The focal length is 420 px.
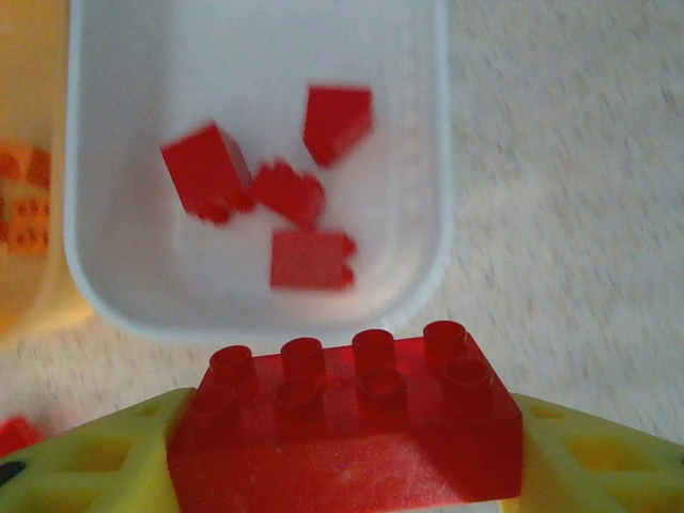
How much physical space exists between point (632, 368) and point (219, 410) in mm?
219

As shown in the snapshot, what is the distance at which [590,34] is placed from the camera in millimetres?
222

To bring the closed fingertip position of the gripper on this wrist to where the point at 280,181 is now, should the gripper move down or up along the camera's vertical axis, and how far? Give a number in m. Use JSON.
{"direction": "up", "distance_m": 0.073}

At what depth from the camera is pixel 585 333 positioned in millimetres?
211

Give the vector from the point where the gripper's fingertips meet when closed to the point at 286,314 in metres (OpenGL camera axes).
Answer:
(-0.032, 0.005, -0.138)

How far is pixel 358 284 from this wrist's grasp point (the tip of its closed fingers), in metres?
0.134

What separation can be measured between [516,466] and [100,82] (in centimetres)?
22.5

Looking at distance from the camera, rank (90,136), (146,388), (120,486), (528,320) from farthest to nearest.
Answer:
1. (146,388)
2. (528,320)
3. (90,136)
4. (120,486)

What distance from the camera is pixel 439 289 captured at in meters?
0.222

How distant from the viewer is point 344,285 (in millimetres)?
210

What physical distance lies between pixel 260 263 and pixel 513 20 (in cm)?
19.3

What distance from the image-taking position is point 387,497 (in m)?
0.065

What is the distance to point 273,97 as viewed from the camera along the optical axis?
9.34 inches

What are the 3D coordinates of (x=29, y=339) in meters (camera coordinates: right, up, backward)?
(-0.189, -0.047, -0.249)

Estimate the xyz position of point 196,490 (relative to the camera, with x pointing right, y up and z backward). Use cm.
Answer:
(-2.2, -3.5, -6.3)

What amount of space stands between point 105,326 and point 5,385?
73 millimetres

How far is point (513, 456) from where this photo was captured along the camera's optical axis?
0.213 feet

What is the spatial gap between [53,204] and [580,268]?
25.2 cm

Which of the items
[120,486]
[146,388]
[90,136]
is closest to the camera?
[120,486]

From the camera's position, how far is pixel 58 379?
24.5cm

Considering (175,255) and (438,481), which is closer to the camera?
(438,481)

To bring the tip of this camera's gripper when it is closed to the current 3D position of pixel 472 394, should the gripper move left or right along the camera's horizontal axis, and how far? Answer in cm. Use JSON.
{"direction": "right", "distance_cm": 1.9}

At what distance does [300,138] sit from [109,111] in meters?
0.095

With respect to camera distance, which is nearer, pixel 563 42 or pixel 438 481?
pixel 438 481

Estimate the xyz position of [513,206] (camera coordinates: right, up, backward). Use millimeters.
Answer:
(90, 28, -220)

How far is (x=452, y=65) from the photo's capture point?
0.753 feet
